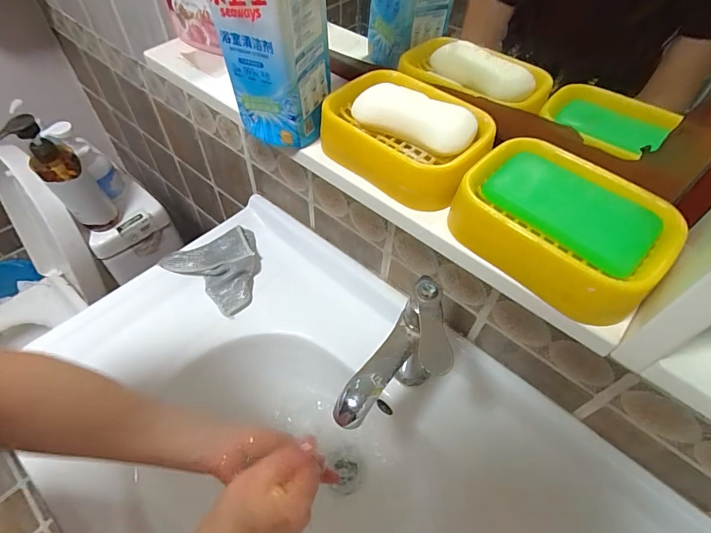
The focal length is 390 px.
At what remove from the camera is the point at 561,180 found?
24.9 cm

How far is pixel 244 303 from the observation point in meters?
0.608

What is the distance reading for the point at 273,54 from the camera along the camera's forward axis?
0.851 feet

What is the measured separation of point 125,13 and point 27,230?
0.626 meters

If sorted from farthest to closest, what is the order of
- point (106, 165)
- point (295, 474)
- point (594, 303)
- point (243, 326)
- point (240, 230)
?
point (106, 165)
point (240, 230)
point (243, 326)
point (295, 474)
point (594, 303)

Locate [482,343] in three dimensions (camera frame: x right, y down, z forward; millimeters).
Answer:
(167, 101, 518)

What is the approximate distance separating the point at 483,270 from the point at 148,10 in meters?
0.651

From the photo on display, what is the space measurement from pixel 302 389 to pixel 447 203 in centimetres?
46.7

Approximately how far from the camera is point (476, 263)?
26.0cm

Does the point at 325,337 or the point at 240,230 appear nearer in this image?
the point at 325,337

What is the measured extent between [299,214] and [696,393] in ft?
1.854

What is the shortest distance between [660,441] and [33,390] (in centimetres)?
58.5

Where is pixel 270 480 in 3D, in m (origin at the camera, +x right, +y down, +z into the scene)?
(-0.072, 0.181, 0.334)

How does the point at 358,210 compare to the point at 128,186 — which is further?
the point at 128,186

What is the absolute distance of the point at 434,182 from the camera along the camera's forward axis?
26.3cm

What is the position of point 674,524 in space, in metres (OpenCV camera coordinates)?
(0.351, 0.284, 0.434)

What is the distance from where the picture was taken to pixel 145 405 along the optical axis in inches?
14.23

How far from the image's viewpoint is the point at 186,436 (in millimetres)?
366

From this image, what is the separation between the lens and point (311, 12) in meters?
0.261

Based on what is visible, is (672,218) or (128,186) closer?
(672,218)

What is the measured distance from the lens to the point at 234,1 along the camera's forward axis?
242mm

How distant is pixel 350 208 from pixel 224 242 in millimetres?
239

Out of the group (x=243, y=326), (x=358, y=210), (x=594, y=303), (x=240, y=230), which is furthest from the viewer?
(x=240, y=230)
